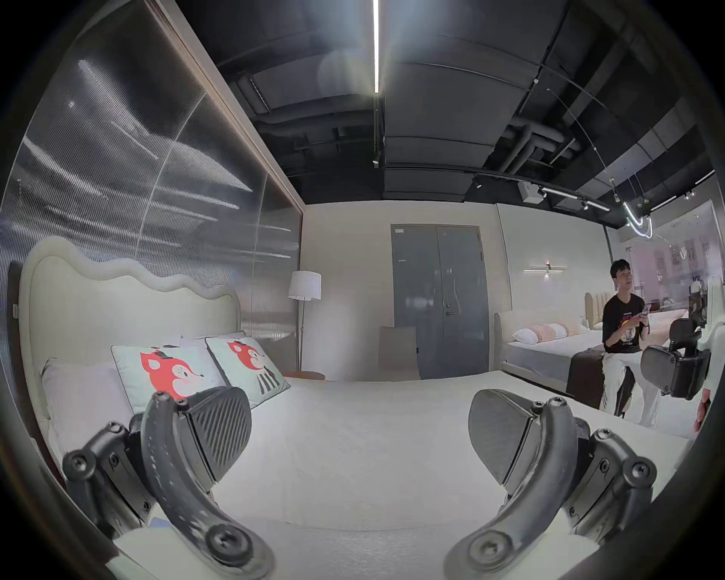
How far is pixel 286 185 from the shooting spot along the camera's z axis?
2.495 meters

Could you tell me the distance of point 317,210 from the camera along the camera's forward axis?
10.714 feet

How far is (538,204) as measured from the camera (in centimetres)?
302.9

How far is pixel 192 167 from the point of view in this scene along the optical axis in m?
0.973

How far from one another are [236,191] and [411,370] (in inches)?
88.74

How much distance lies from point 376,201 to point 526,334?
2942mm

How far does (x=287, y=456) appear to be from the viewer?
1.608 feet

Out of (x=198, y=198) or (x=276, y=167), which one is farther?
(x=276, y=167)

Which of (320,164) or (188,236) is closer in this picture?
(188,236)

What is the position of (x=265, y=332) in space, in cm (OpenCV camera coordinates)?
(-99.4, 43.2, 201.7)

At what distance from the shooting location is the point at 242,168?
5.148 ft

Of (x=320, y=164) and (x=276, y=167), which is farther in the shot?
(x=320, y=164)

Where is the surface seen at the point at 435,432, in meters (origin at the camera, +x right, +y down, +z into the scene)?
(0.262, 0.513, 0.633)

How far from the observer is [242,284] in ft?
5.494

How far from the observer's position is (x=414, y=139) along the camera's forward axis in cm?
193.0

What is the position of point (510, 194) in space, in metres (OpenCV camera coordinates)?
(2.709, -1.745, 3.084)

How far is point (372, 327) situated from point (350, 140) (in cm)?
294.6

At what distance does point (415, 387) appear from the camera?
3.889ft

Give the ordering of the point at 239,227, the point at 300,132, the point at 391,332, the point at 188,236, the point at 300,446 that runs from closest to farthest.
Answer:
the point at 300,446 < the point at 188,236 < the point at 239,227 < the point at 391,332 < the point at 300,132

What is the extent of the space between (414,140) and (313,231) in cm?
197.8

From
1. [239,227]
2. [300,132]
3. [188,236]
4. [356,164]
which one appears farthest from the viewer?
[356,164]

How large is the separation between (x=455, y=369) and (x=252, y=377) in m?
2.747

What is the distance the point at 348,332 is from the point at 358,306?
1.280ft
